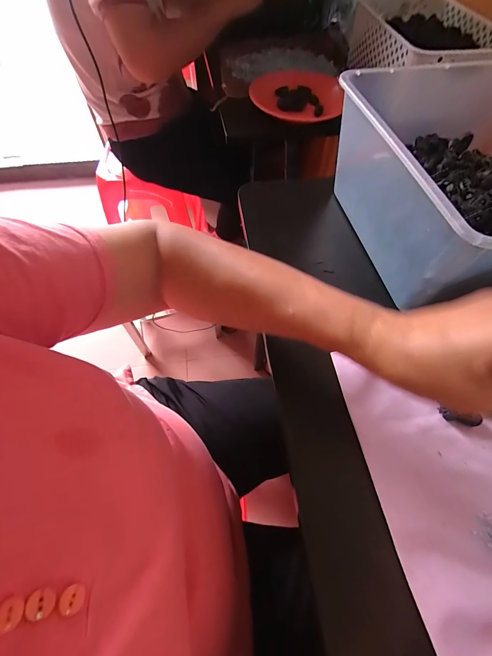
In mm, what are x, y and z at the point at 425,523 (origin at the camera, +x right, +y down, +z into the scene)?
(152, 166, 251)

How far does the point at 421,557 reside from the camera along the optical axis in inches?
9.31

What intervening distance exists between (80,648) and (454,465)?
0.992 ft

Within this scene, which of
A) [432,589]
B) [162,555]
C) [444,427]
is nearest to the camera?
[162,555]

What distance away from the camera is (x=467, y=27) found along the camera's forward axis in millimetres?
601

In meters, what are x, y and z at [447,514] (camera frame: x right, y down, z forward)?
(0.174, 0.160, 0.254)

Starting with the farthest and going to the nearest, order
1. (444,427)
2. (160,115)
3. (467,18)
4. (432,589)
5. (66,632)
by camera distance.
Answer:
(160,115) → (467,18) → (444,427) → (432,589) → (66,632)

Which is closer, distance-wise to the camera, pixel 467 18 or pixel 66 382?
pixel 66 382

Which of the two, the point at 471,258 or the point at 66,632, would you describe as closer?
the point at 66,632

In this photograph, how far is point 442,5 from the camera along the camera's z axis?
617mm

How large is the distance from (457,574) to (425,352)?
19.0cm

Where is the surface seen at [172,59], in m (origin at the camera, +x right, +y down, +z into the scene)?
(-0.164, -0.598, 0.659)

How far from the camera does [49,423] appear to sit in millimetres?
178

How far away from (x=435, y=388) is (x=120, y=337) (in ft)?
3.437

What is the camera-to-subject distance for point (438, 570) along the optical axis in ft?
0.759

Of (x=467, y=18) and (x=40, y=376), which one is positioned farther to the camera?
(x=467, y=18)

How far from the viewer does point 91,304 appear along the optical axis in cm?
22.3

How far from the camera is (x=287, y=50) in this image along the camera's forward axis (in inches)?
27.68

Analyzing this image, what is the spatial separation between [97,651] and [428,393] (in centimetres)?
22.5

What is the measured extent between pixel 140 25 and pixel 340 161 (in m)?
0.518

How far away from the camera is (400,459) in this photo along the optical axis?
10.94 inches

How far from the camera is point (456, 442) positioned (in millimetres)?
282

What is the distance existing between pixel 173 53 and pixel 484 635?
97.6 cm
